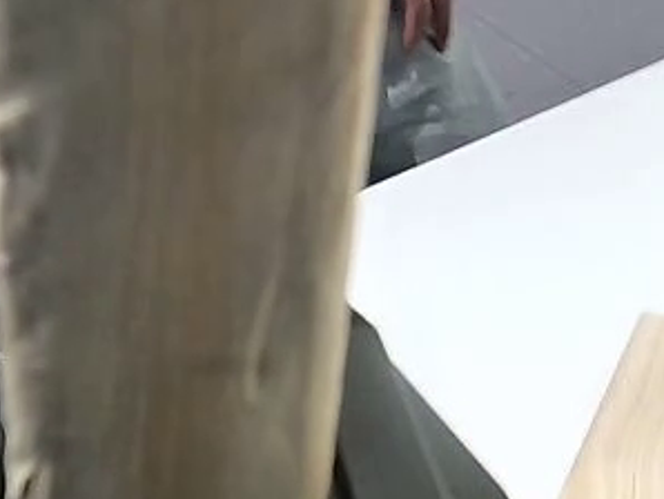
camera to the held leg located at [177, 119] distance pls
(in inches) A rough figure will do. approximately 2 inches
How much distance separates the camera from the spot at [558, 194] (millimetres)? approximately 385 millimetres
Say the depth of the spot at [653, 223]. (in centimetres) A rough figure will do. approximately 34 centimetres
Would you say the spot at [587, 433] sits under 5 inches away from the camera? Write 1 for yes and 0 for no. 0
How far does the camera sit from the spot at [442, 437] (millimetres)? approximately 71 millimetres
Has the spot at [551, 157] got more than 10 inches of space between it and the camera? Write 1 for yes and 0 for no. 1
